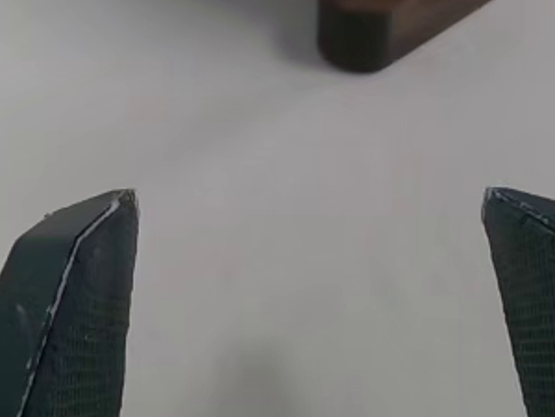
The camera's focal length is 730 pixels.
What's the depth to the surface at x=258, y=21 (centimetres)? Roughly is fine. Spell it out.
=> twenty centimetres
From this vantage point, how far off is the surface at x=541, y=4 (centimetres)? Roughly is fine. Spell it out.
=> twenty-one centimetres
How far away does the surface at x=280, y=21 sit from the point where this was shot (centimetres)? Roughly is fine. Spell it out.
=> twenty centimetres
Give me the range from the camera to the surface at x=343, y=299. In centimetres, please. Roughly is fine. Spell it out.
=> fourteen centimetres
